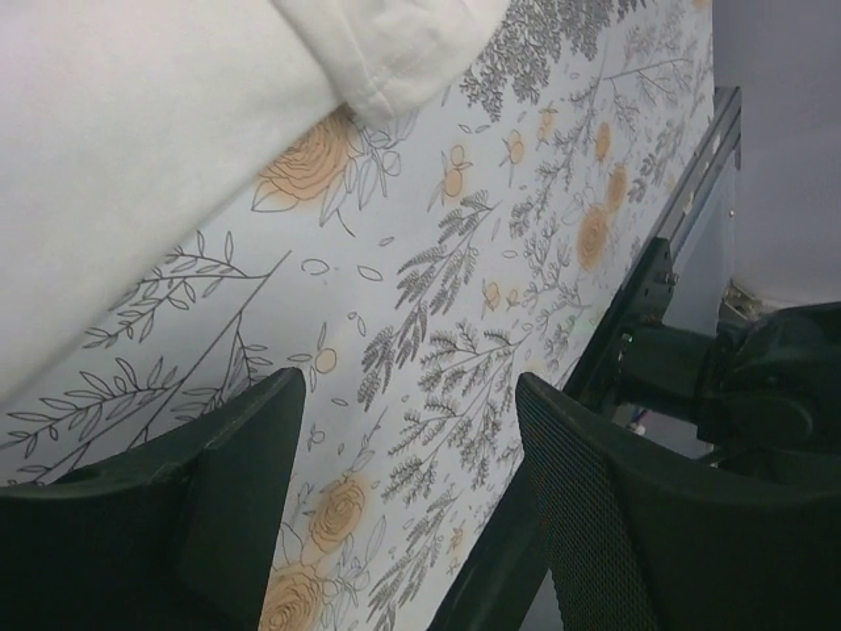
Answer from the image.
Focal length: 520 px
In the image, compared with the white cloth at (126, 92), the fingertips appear lower.
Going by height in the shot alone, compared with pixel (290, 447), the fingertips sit higher.
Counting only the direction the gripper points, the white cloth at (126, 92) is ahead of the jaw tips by 2.5 cm.
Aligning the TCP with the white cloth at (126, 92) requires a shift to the left.
